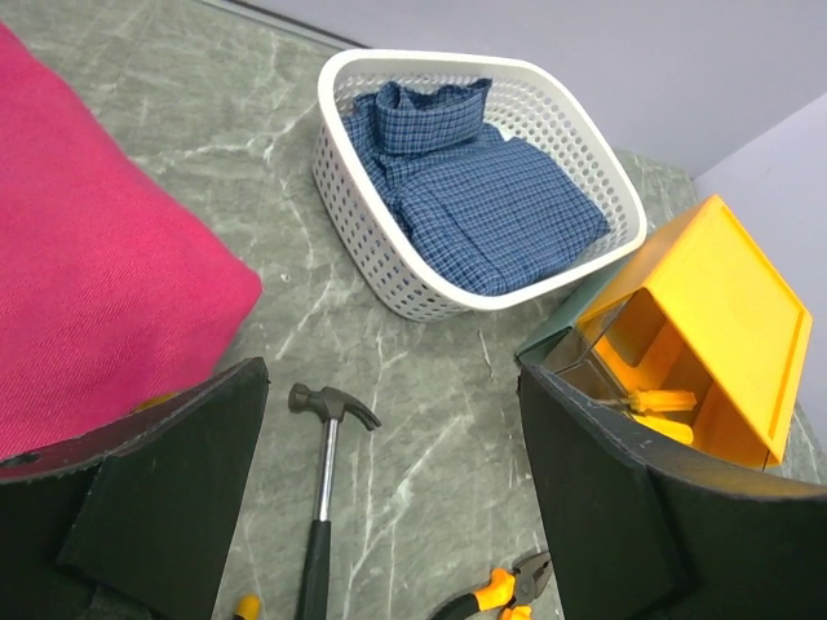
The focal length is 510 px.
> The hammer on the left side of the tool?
Yep.
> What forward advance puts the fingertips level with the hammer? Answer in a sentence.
The axial distance from the jaws to the hammer is 0.089 m.
